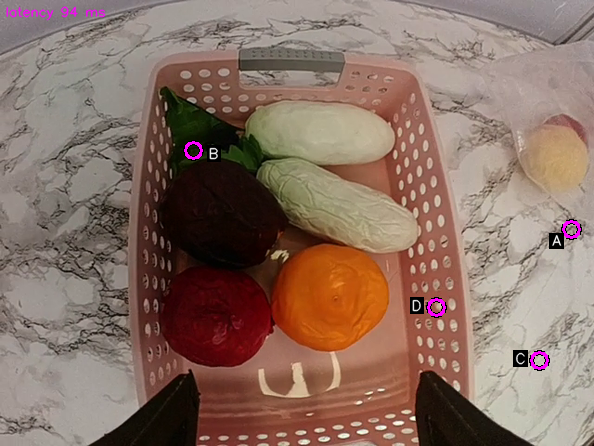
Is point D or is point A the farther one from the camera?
Point A
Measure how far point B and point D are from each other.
22.2 cm
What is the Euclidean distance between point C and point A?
18.5 cm
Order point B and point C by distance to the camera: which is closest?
Point B
